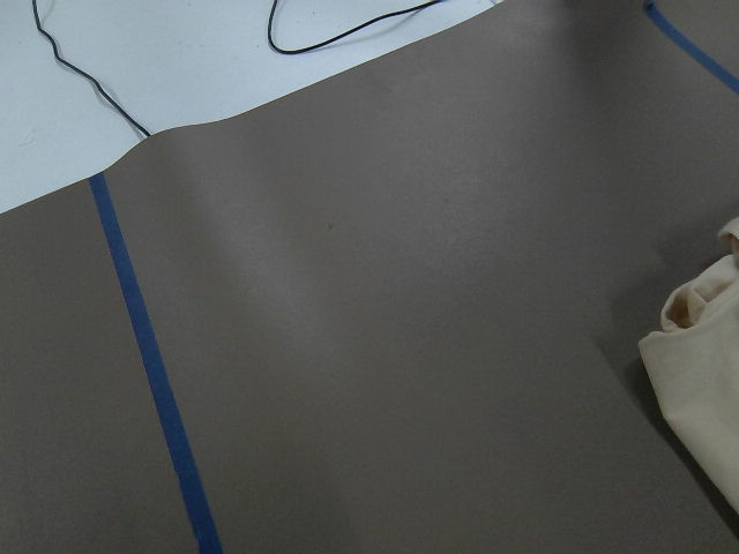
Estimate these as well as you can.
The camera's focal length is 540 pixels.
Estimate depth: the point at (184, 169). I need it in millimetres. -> 351mm
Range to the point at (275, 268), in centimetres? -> 31.0cm
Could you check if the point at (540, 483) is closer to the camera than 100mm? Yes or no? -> no
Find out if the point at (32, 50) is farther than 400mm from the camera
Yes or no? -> yes
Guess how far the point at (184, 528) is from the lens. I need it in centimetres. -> 24.7cm
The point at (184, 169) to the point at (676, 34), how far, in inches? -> 13.8in
